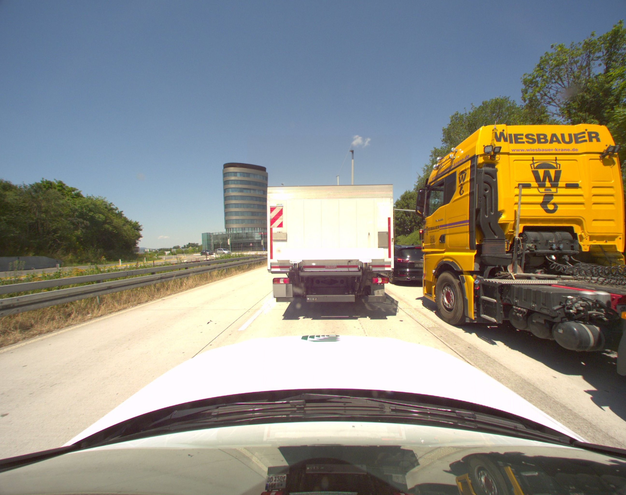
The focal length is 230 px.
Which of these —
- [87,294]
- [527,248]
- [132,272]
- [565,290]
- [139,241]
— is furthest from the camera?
[139,241]

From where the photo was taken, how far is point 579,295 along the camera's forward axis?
270 cm

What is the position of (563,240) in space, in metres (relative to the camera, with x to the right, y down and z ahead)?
(4.10, -0.10, 3.90)

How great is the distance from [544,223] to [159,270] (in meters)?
10.7

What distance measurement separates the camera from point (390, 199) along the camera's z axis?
472 centimetres

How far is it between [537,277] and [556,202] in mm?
1285

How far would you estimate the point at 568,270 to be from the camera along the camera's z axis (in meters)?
3.53

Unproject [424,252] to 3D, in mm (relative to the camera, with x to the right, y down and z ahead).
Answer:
(2680, 170, 5882)

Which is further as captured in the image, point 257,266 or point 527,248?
point 257,266

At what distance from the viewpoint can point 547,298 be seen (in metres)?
2.85

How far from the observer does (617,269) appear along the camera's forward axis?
2.95m

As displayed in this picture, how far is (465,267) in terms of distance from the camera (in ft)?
13.5

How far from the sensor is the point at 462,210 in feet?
13.9

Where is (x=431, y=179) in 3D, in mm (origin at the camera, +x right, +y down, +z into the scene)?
(2704, -1544, 5548)

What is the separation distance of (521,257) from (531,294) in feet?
3.89

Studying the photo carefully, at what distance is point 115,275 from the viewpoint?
673 centimetres

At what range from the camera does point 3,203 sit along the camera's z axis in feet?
65.7

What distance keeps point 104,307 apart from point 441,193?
8.70 meters

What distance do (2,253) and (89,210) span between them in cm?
1145

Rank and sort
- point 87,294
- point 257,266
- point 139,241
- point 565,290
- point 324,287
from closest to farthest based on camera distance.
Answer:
point 565,290
point 324,287
point 87,294
point 257,266
point 139,241

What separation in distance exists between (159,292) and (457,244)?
8891 millimetres

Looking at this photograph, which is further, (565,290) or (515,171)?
(515,171)

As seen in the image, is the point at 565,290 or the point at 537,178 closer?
the point at 565,290
